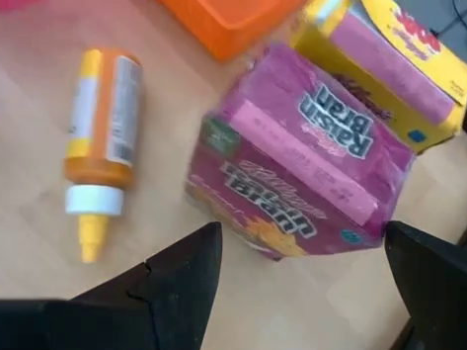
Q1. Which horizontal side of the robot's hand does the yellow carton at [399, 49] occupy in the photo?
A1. right

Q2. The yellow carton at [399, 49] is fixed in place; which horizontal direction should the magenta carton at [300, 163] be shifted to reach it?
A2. right

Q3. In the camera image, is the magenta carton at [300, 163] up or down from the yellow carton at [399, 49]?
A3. down

